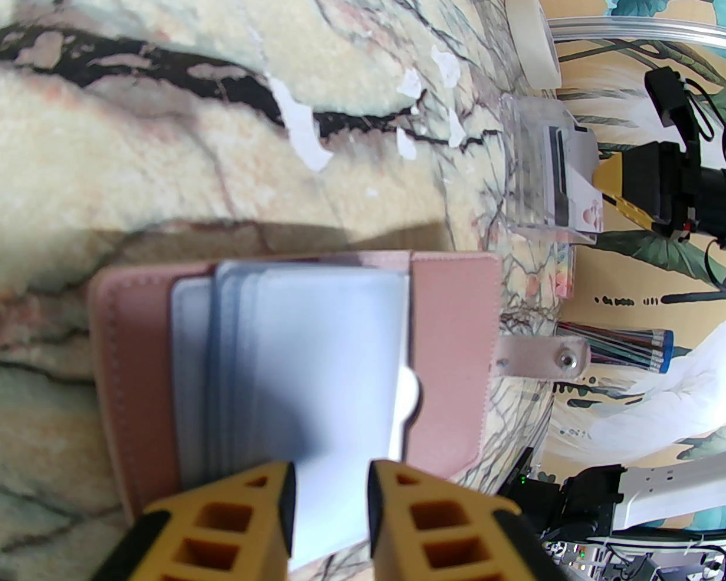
In terms of depth, which comes first from the camera: the spot at 554,117 or the spot at 227,168?
Answer:
the spot at 227,168
In terms of depth, which comes first from the camera: the spot at 581,492 or the spot at 111,460?
Answer:
the spot at 111,460
In terms of depth, which comes first from the camera: the spot at 397,454 or the spot at 538,330?
Answer:
the spot at 397,454
Give the depth of the spot at 647,311 relative to the camera. (Unit: metres) Round it.
Answer:
0.56 meters
